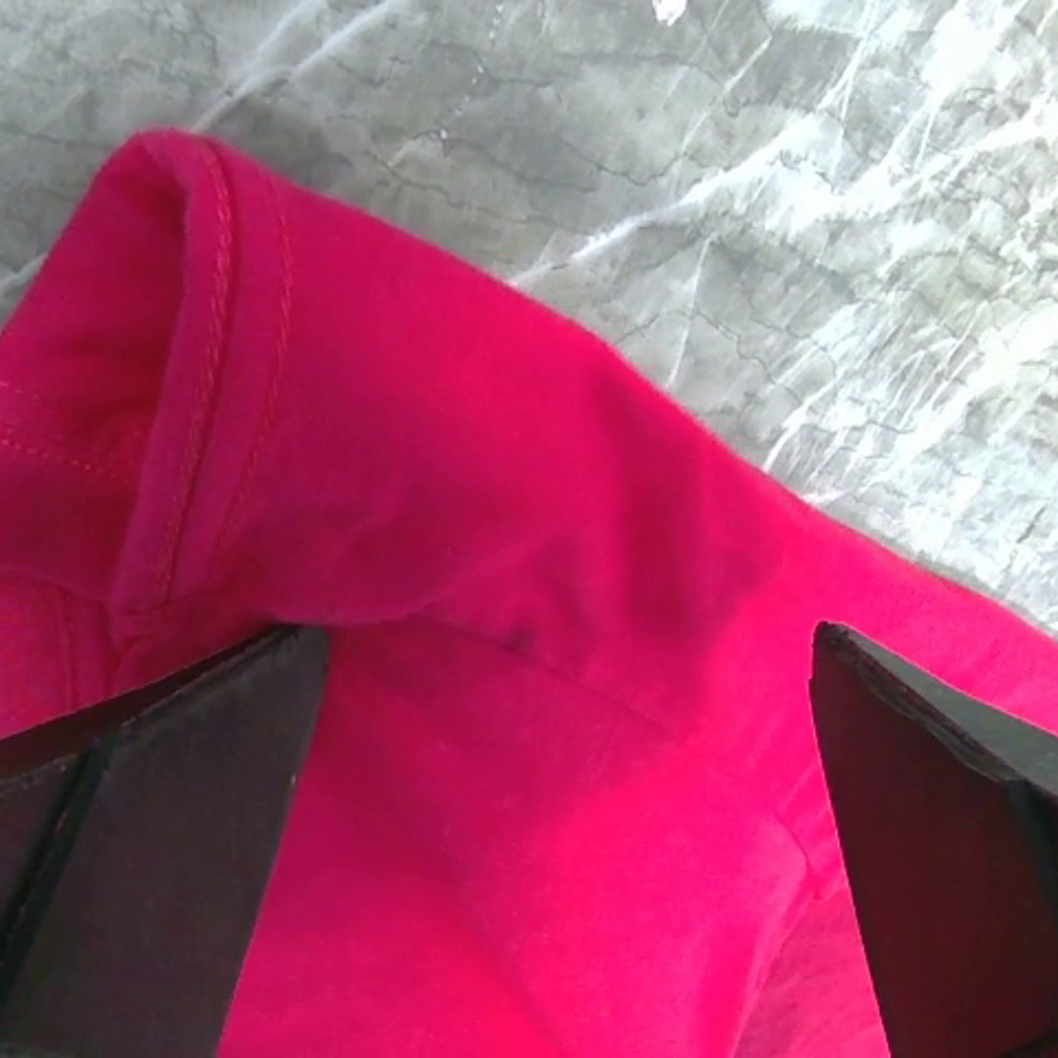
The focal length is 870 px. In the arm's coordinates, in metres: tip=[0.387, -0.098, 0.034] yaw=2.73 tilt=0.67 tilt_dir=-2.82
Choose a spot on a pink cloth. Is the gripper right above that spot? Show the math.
Pink cloth: pixel (252, 408)
Spot straight below the gripper: (518, 594)
Offset right in the image ≈ -0.042 m
Offset up in the image ≈ 0.043 m
Image right, in the arm's axes = (cos(yaw), sin(yaw)) = (cos(2.73), sin(2.73)) = (-0.916, 0.400)
Image up, in the arm's axes = (-sin(yaw), cos(yaw)) = (-0.400, -0.916)
Move = offset right × image right + offset up × image up = -0.042 × (-0.916, 0.400) + 0.043 × (-0.400, -0.916) = (0.021, -0.056) m
New position = tip + move = (0.387, -0.098) + (0.021, -0.056) = (0.408, -0.154) m
Distance to move = √(0.021² + (-0.056)²) = 0.060 m
Lined up (within 0.02 m)? 0.060 ≥ 0.02, so no
